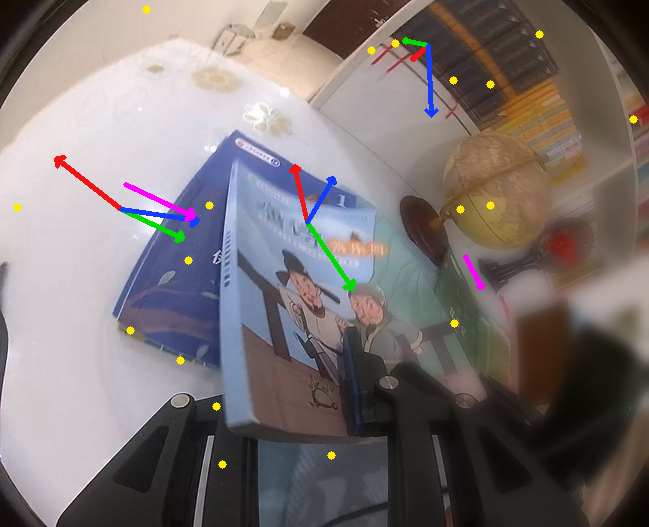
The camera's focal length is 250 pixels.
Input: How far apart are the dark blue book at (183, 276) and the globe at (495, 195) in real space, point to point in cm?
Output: 34.1 centimeters.
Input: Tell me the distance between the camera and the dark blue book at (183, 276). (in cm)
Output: 16.3 centimeters.
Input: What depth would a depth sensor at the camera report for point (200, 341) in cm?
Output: 15.2 centimeters.
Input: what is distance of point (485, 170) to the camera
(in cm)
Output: 24.4 centimeters.
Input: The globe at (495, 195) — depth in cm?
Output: 24.5 centimeters.
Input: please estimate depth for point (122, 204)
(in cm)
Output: 15.3 centimeters.
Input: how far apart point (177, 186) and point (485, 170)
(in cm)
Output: 34.2 centimeters.
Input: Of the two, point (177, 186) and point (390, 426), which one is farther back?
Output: Point (177, 186).
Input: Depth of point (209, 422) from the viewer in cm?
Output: 6.2 centimeters.
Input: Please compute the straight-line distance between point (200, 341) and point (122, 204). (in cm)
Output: 13.2 centimeters.
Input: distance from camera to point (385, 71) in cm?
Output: 28.3 centimeters.
